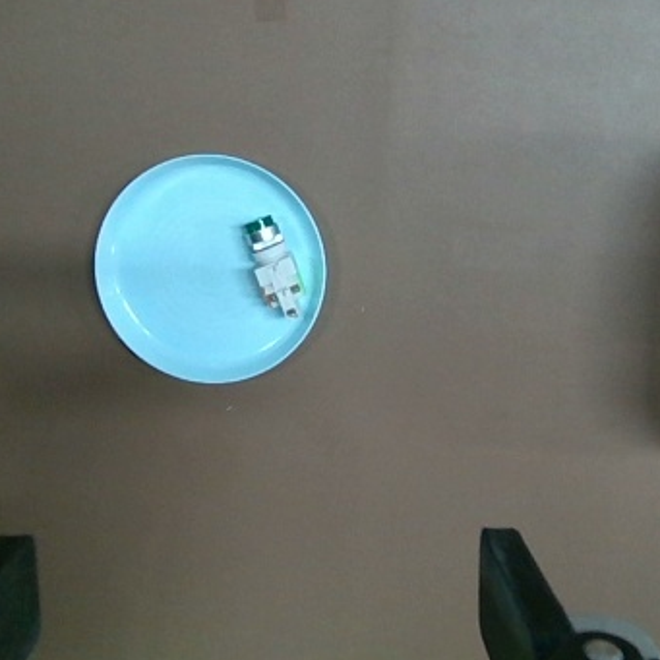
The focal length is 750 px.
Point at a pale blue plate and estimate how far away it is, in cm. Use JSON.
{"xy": [173, 262], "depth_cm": 60.6}
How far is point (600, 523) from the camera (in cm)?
63.3
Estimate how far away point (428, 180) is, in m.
0.589
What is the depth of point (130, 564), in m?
0.660
